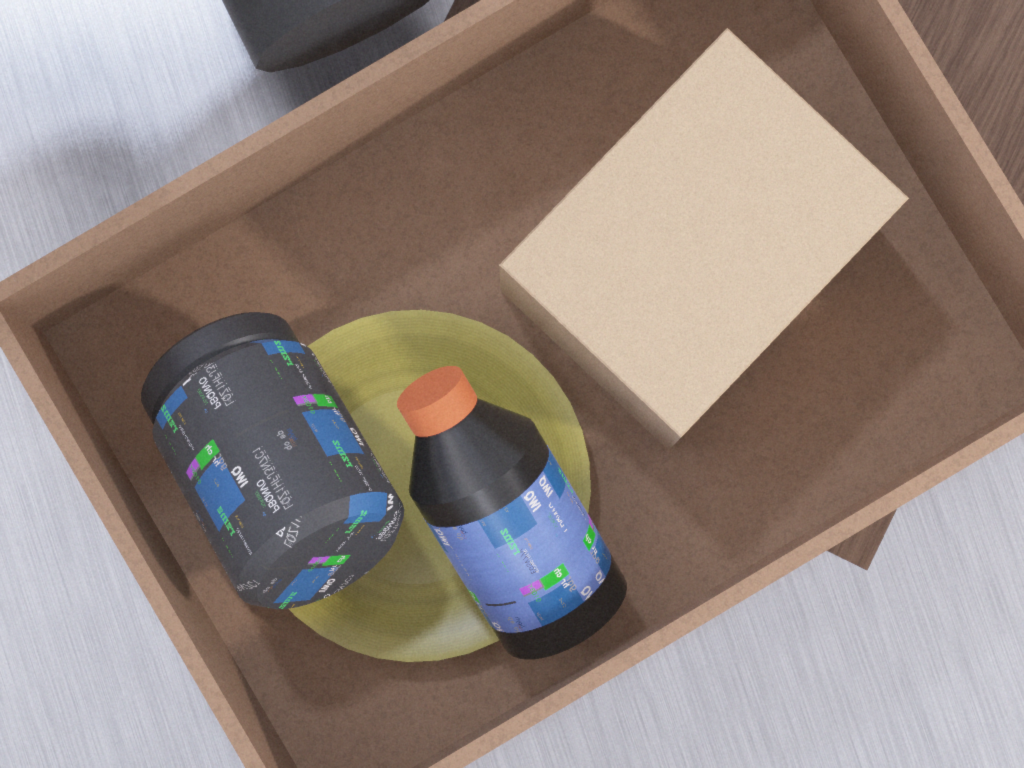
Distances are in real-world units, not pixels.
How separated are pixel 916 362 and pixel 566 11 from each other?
21.7cm

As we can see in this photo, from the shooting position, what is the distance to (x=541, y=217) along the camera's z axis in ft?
4.160

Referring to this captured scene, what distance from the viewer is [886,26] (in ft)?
3.829

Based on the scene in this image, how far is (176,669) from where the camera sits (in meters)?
1.256

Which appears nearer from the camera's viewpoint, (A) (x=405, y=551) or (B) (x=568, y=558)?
(B) (x=568, y=558)

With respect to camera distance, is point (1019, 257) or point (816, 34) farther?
point (816, 34)

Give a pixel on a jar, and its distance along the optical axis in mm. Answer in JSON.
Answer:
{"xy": [270, 461], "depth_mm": 1153}

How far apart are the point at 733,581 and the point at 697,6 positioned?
0.265 m

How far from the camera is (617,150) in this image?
3.849 feet

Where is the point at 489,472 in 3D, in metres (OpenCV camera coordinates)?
(-0.009, 0.035, 1.152)

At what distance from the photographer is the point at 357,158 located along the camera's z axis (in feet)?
4.167

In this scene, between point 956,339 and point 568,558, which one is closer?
point 568,558

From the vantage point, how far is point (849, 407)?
1.261 metres

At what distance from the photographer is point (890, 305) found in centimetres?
126.5

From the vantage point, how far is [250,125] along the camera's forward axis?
1.275 metres

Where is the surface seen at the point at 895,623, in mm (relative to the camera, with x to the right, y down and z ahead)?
(168, 105, 1258)

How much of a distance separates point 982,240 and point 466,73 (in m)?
0.233

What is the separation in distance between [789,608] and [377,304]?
0.224m

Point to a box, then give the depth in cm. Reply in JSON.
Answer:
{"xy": [698, 238], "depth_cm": 117.0}
